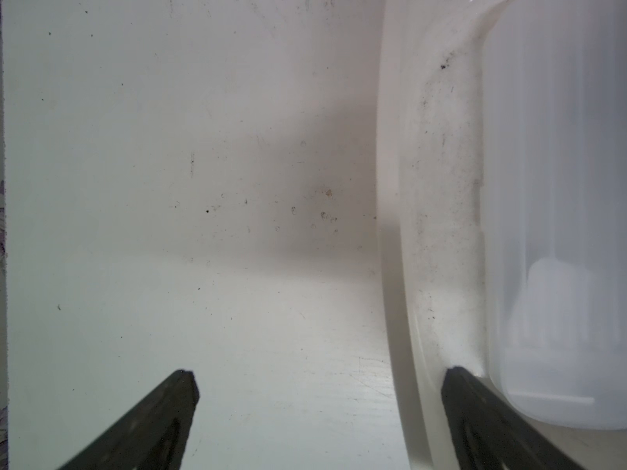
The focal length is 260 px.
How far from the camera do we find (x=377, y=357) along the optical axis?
0.579 ft

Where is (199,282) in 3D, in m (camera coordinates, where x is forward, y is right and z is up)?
(0.203, -0.086, -0.034)

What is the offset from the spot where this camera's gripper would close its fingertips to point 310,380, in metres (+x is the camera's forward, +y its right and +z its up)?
(0.090, -0.005, -0.047)

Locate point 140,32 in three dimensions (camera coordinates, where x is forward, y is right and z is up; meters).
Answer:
(0.212, -0.137, 0.151)

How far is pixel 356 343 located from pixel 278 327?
0.06 meters

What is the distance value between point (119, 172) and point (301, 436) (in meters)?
0.23

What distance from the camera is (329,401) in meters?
0.18

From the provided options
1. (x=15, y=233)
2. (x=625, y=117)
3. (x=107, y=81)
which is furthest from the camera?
(x=15, y=233)

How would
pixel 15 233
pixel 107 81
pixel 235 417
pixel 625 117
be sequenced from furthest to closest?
pixel 15 233 → pixel 107 81 → pixel 235 417 → pixel 625 117

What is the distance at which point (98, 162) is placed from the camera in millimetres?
222

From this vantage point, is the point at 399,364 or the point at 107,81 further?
the point at 107,81

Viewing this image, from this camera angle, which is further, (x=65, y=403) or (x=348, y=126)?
(x=65, y=403)

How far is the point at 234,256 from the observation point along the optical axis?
197 millimetres

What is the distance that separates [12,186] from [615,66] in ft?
1.47

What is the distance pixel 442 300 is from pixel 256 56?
8.04 inches

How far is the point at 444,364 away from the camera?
0.17m

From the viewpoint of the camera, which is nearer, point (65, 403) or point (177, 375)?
point (177, 375)

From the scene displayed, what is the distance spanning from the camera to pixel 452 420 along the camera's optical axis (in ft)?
0.29

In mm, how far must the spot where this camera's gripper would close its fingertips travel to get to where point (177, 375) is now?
50

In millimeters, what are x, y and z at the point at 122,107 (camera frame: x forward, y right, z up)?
(216, -154, 97)

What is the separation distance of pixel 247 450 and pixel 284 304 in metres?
0.11

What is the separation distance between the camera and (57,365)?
23.2 centimetres

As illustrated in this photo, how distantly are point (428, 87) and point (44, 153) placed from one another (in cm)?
31.3

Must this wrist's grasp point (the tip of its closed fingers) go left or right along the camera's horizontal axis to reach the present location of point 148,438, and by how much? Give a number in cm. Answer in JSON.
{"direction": "left", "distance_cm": 4.8}

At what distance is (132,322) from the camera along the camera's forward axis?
8.50 inches

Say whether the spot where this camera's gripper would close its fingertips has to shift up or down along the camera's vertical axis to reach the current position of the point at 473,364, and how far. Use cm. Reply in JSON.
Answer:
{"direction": "down", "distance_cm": 2.7}

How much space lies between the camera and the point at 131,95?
0.704 ft
